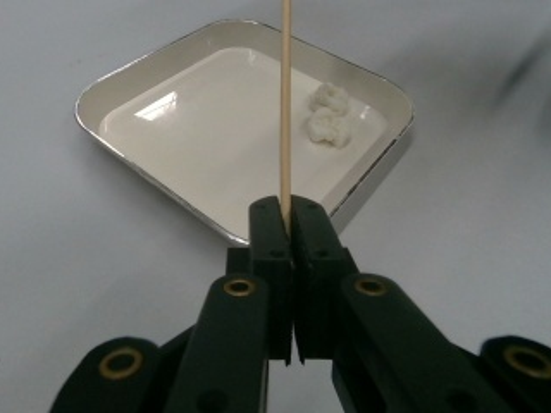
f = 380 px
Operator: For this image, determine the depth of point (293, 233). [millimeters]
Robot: 91
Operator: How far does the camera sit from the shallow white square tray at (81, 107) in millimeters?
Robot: 191
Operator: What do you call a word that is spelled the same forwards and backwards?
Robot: A palindrome
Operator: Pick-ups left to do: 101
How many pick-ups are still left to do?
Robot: 101 pick-ups
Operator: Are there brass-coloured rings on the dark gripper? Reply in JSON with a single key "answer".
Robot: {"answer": "yes"}
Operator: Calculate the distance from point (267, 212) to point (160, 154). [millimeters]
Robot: 123
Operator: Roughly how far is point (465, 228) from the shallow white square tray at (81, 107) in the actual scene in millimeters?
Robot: 208
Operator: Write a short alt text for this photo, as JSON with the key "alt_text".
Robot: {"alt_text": "A dark gripper holds a thin wooden stick in front of a shallow pale tray with white lumps in one corner."}
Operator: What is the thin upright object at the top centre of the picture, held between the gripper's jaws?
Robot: A thin wooden stick
